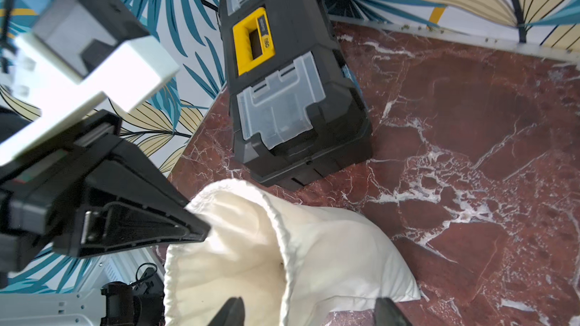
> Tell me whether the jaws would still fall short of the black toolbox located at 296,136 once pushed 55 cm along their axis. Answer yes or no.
no
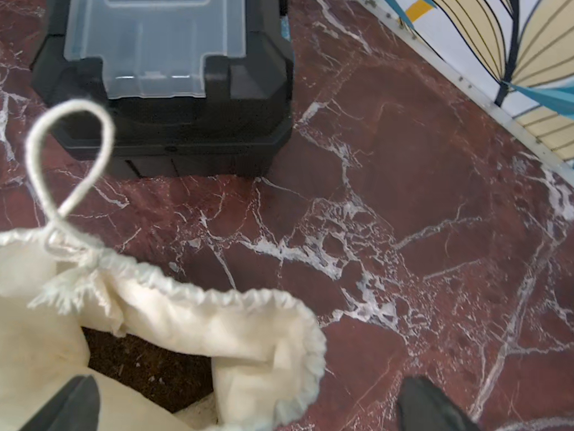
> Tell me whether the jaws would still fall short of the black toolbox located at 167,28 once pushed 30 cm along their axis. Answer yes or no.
no
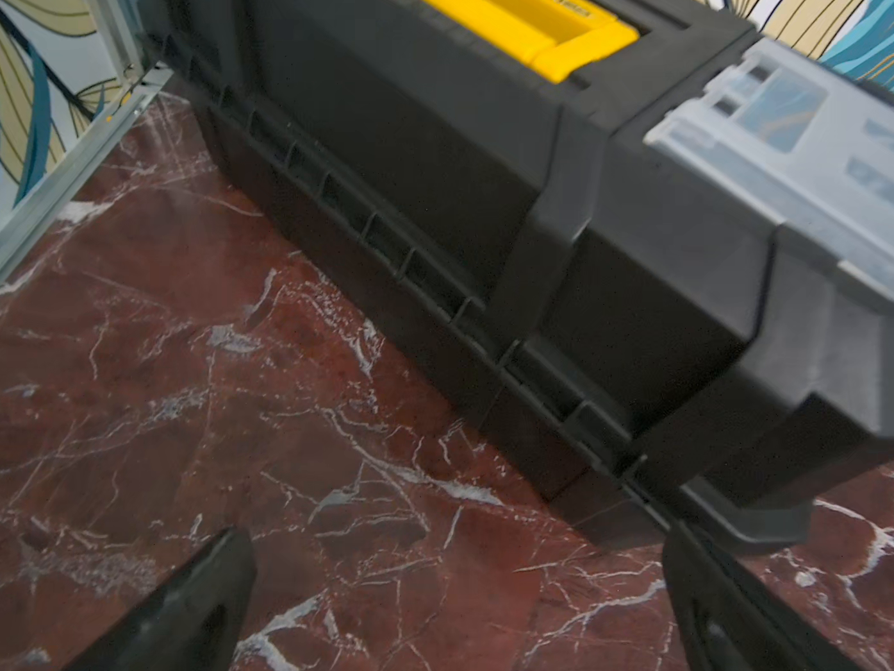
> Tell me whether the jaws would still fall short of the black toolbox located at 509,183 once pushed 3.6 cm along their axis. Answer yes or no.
yes
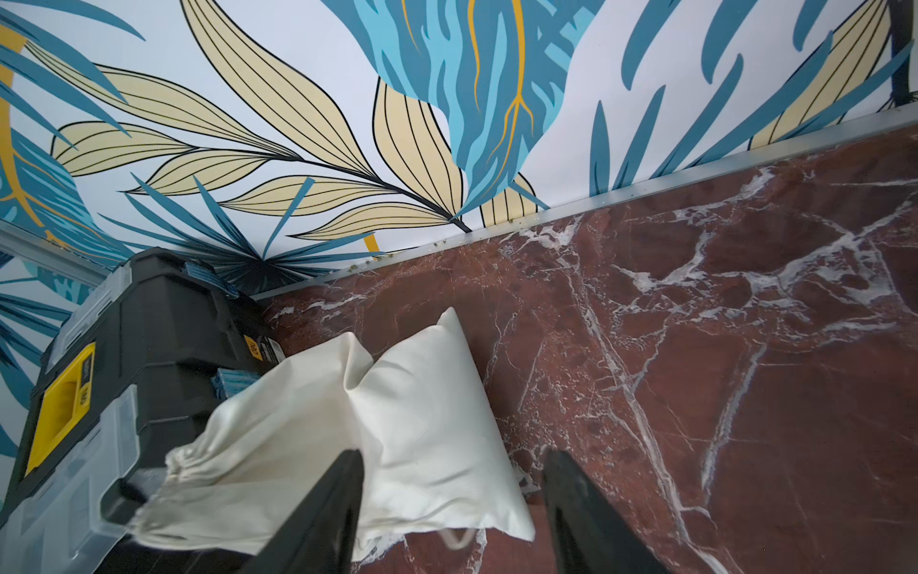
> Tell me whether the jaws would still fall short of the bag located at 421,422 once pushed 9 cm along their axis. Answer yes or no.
yes
